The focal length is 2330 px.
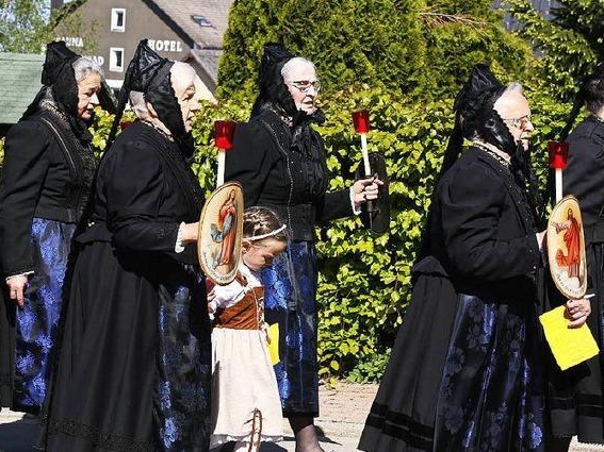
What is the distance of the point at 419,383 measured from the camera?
8730 millimetres

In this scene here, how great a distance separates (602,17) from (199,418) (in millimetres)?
18551

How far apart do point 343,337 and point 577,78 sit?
39.4ft

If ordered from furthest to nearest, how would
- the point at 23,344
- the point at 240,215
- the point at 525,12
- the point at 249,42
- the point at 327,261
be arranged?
the point at 525,12, the point at 249,42, the point at 327,261, the point at 23,344, the point at 240,215

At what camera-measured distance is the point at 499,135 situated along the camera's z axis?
8.81 meters

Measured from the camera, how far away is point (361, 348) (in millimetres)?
15517

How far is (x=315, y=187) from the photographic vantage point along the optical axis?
11050 millimetres

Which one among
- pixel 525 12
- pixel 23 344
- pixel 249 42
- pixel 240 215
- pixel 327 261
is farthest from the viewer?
pixel 525 12

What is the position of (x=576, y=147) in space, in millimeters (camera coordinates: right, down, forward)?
(1140, -327, 9683)

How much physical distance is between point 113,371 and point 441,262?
4.40 feet

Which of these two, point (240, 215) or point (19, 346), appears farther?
point (19, 346)

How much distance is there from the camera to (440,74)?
25.3 metres

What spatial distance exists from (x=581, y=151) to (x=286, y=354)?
1.95 meters

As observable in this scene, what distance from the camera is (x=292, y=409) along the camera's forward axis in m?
10.9

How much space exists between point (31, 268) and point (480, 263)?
111 inches

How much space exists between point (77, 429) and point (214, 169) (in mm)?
6743

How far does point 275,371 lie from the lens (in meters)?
10.9

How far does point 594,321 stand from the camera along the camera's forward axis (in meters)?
9.68

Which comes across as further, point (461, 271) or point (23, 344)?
point (23, 344)

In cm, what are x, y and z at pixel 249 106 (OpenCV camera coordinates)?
(-35, -80, 1568)

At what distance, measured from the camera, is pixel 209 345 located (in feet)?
28.9

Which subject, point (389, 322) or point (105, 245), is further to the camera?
point (389, 322)

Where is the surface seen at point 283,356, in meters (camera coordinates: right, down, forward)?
(-0.08, 0.61, 10.86)
